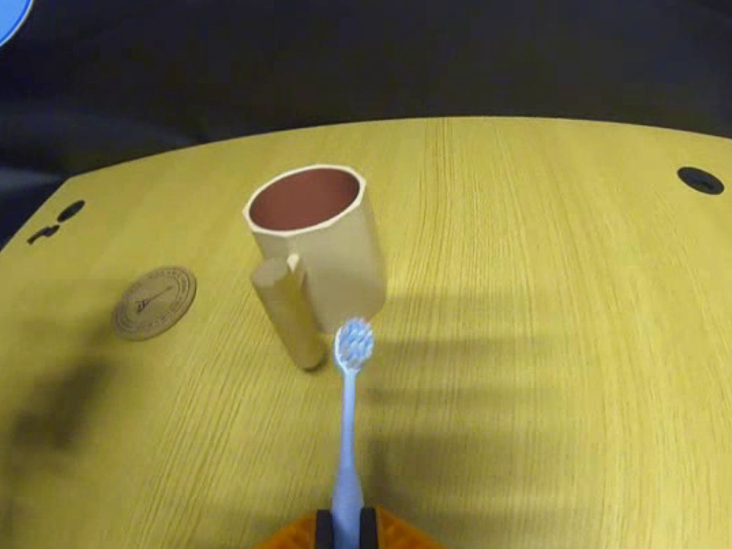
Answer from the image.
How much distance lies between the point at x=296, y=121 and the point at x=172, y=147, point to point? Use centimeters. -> About 21.6 centimeters.
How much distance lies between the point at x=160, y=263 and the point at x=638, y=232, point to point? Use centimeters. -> About 46.3 centimeters.
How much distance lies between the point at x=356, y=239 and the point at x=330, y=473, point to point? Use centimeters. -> About 16.1 centimeters.
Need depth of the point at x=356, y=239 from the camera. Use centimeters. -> About 26.8 centimeters.
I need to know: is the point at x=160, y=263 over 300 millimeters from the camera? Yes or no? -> Yes.
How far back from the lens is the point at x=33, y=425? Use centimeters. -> About 29.1 centimeters.
